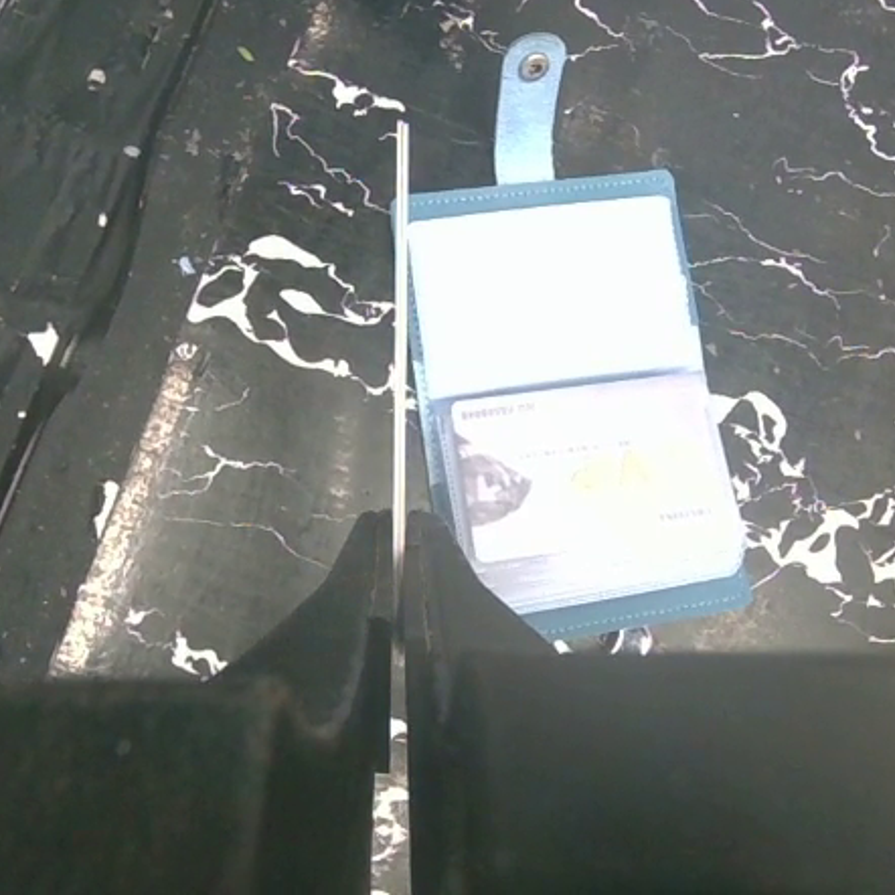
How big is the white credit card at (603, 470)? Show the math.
True size ~ 9.2 cm
Edges: (452, 489), (719, 456)
Apparent size = sqrt((719 - 452)**2 + (489 - 456)**2) = 269 px
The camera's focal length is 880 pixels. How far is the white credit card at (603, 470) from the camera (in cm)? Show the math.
Depth = focal length * true size / apparent size = 880 * 9.2 / 269 = 30.1 cm
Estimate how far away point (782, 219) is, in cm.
33.0
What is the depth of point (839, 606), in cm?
31.5
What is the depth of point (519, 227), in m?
0.30
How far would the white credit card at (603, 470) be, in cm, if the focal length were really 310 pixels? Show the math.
Depth = focal length * true size / apparent size = 310 * 9.2 / 269 = 10.6 cm
